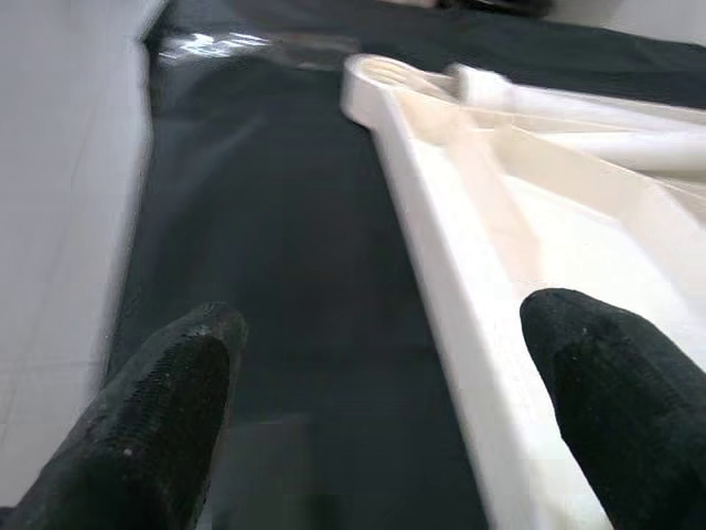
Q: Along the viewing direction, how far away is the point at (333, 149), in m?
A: 0.324 metres
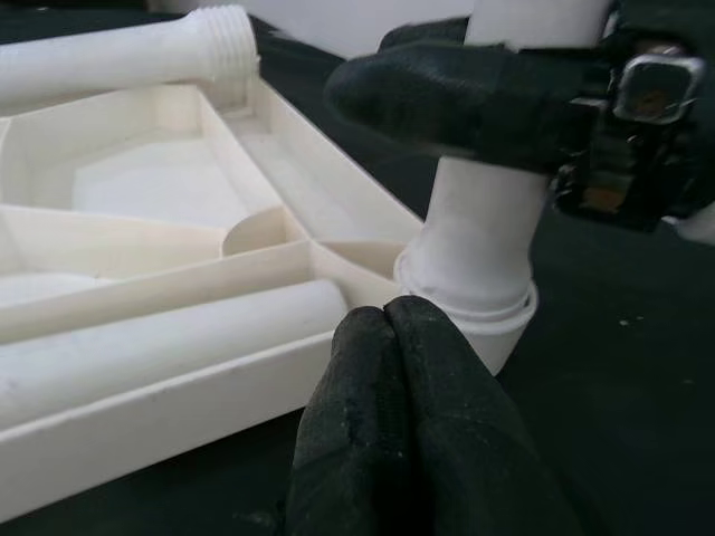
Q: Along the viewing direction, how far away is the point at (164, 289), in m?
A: 0.173 metres
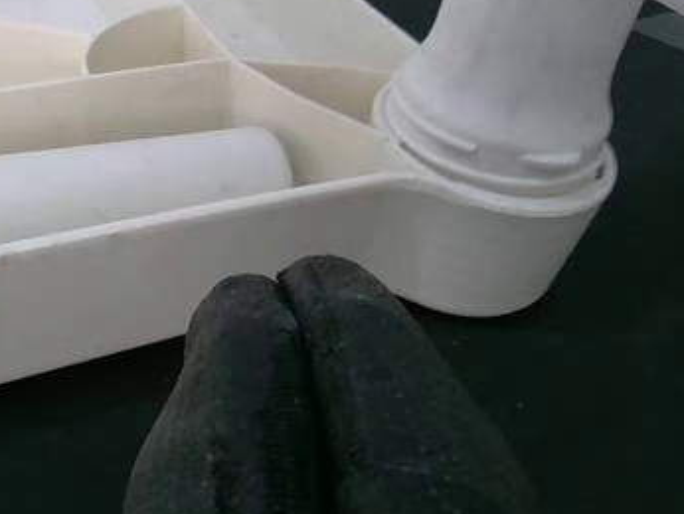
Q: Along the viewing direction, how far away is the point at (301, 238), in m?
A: 0.171 metres
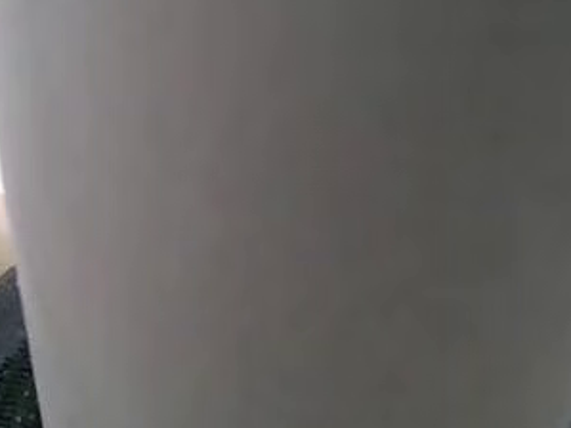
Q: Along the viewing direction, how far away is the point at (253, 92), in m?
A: 0.044 metres
